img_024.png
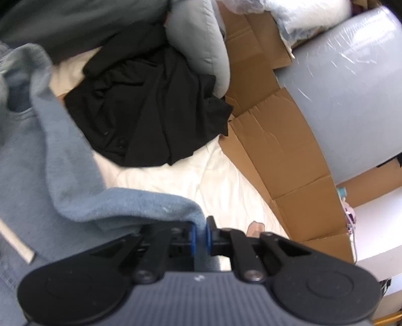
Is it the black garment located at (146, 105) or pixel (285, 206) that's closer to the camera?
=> Closer: the black garment located at (146, 105)
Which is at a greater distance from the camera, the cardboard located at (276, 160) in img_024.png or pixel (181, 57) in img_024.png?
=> That's the cardboard located at (276, 160) in img_024.png.
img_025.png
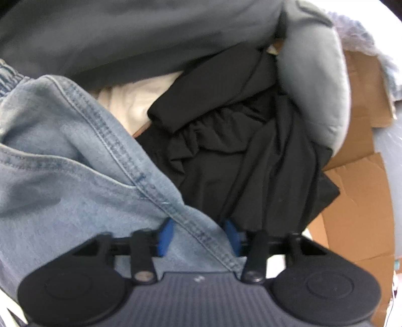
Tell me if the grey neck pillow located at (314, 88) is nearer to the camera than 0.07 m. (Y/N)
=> N
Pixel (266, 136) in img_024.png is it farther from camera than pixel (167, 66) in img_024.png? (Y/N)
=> Y
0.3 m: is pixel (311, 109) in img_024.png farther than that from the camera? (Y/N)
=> Y
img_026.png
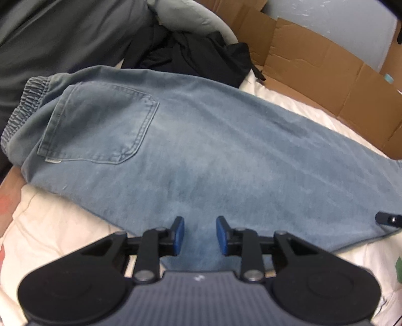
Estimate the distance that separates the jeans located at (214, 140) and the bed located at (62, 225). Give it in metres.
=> About 0.213 m.
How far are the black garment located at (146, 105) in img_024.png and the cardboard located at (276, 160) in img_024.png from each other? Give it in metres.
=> My estimate is 0.408 m.
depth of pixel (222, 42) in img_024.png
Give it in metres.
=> About 0.243 m.
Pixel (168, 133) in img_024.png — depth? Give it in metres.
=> It's roughly 0.255 m from the lens.
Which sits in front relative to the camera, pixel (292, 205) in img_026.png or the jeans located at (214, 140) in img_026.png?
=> Should be pixel (292, 205) in img_026.png.
